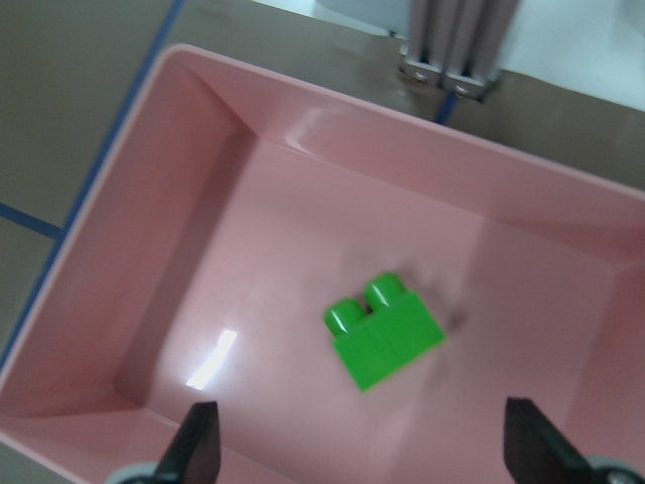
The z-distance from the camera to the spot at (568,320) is 31.5 cm.
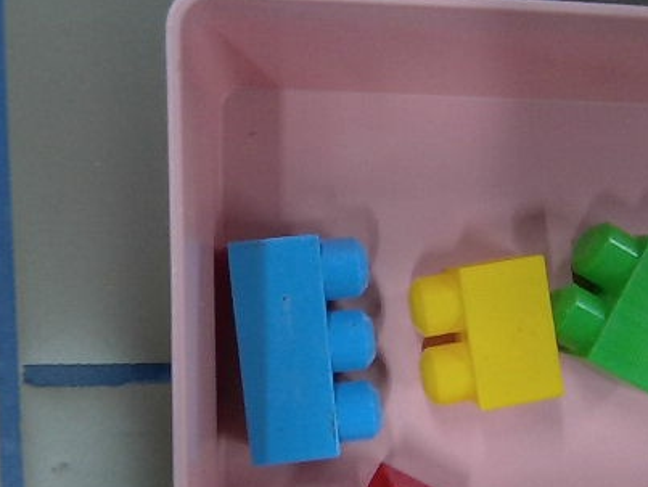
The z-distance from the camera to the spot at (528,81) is 32.2 cm.
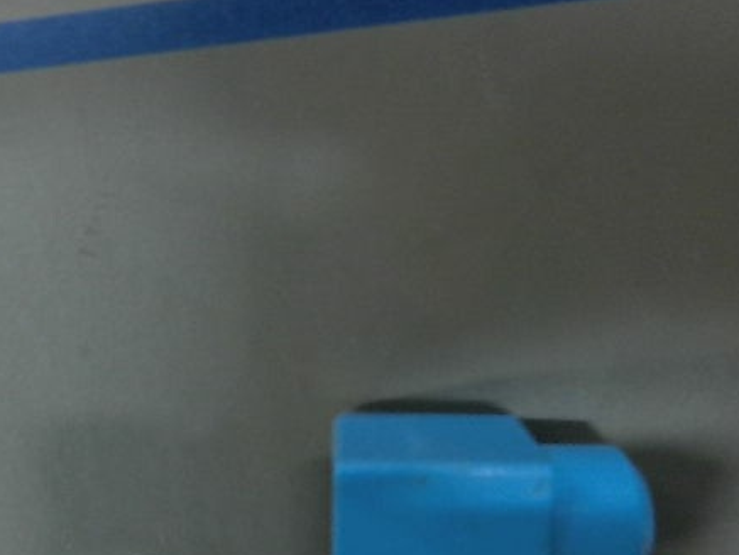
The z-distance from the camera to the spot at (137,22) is 15.9 cm.
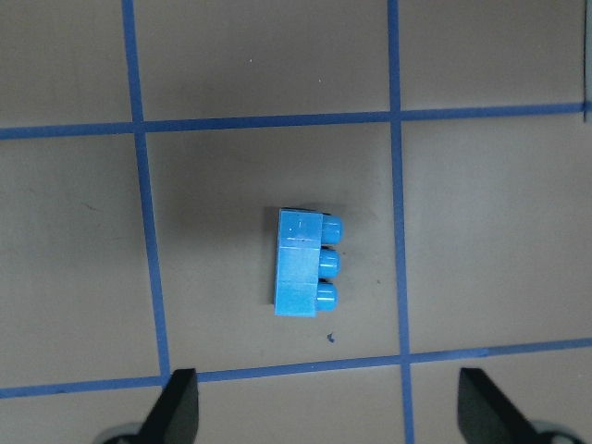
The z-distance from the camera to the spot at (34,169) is 39.0 cm.
